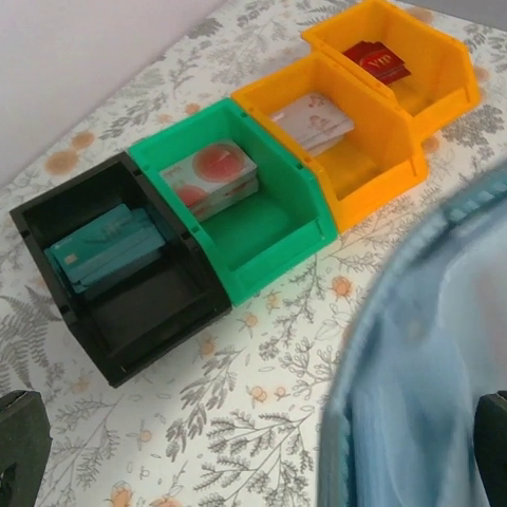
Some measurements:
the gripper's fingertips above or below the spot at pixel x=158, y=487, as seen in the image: Above.
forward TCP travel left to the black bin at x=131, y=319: 292 mm.
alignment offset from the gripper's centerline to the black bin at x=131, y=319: 121 mm left and 169 mm down.
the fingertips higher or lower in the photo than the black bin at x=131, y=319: Lower.
